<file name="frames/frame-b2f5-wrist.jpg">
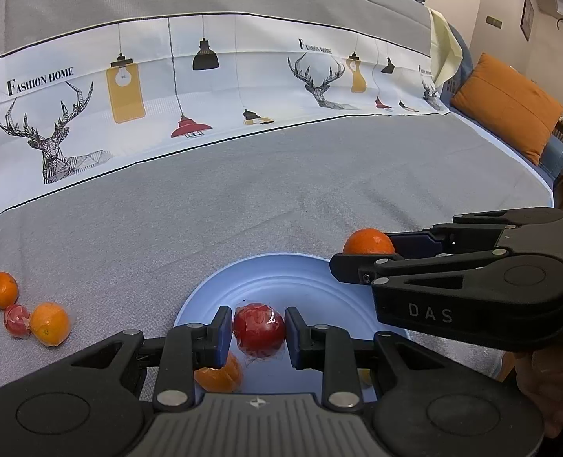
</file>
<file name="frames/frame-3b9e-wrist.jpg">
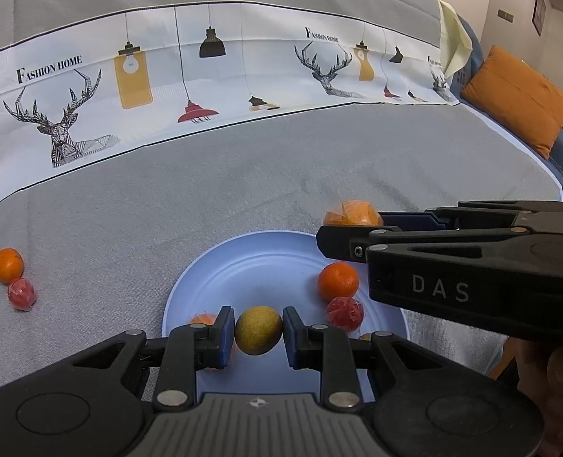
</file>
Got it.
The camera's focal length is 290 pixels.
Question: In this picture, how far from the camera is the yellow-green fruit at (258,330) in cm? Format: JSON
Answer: {"estimate_cm": 12.7}

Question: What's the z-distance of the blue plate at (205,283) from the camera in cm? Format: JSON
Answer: {"estimate_cm": 25.1}

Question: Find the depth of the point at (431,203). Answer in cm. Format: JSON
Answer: {"estimate_cm": 41.2}

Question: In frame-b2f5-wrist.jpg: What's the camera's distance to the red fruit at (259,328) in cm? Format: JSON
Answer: {"estimate_cm": 13.0}

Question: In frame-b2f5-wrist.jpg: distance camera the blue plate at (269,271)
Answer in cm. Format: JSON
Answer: {"estimate_cm": 28.2}

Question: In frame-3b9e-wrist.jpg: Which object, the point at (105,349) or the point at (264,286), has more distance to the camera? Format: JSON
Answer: {"estimate": "point at (264,286)"}

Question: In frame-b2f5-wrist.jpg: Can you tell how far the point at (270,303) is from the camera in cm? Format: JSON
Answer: {"estimate_cm": 26.6}

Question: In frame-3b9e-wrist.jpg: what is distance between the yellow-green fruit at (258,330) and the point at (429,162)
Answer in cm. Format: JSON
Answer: {"estimate_cm": 52.3}

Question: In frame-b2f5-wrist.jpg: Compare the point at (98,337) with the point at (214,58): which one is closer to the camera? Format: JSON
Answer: {"estimate": "point at (98,337)"}

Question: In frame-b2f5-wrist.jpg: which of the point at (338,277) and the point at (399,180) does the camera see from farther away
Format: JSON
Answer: {"estimate": "point at (399,180)"}

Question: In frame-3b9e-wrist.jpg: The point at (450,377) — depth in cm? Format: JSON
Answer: {"estimate_cm": 6.2}

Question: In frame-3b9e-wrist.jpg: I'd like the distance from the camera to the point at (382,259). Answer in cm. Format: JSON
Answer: {"estimate_cm": 10.0}

